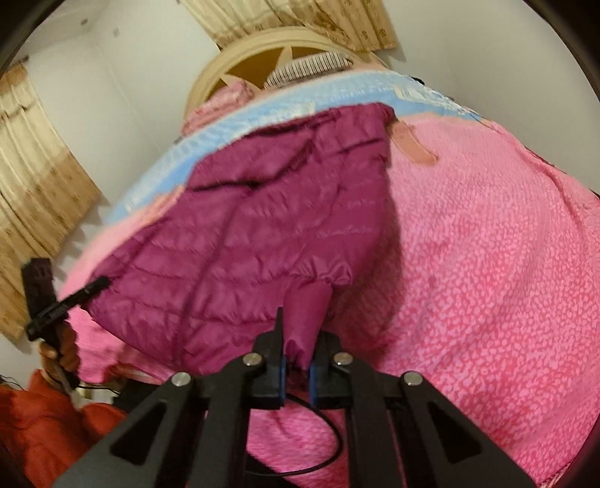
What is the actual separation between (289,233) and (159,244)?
22.7 centimetres

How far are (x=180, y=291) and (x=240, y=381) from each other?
208mm

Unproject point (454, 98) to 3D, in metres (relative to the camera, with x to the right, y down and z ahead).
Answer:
(1.445, -1.405, 1.296)

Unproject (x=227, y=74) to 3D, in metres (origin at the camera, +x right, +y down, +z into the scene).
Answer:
(-0.572, -1.570, 1.464)

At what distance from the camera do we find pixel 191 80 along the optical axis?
4.986ft

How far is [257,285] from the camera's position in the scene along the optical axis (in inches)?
8.67

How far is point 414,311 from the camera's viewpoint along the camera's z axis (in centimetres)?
16.6

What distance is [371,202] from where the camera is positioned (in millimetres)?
207

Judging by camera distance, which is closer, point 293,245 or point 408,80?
point 293,245

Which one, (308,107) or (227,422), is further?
(308,107)

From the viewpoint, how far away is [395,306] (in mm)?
175

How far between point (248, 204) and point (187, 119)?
5.536ft

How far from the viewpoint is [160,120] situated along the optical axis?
6.014 ft

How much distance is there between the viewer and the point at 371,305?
182mm

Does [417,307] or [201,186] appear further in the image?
[201,186]

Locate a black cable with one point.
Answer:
(339,439)

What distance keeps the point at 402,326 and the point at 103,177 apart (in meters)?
2.37

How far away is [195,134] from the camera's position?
4.106 feet
